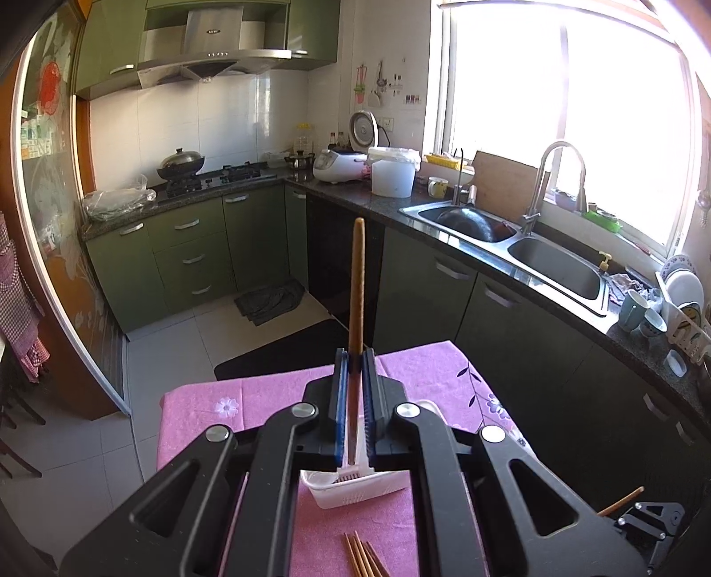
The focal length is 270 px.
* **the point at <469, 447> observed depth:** 0.07 m
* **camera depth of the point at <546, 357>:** 0.60 m
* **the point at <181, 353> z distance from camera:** 1.35 m
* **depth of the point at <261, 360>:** 1.38 m
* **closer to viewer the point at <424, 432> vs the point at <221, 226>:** The point at <424, 432>
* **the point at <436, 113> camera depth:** 1.26 m
